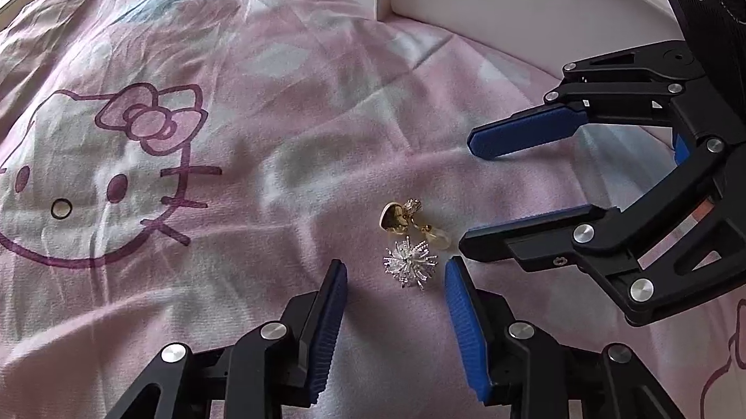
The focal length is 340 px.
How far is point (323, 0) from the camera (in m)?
0.26
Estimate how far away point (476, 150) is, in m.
0.17
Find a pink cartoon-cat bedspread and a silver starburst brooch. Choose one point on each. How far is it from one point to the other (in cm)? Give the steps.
Pink cartoon-cat bedspread: at (169, 149), depth ≈ 14.3 cm
Silver starburst brooch: at (410, 265), depth ≈ 12.8 cm
Difference across the image ≈ 12.9 cm
Depth difference = 14.3 − 12.8 = 1.5 cm
Straight-line distance = √(difference across the image² + depth difference²) = √(12.9² + 1.5²) = 13.0 cm
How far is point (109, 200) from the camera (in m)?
0.12
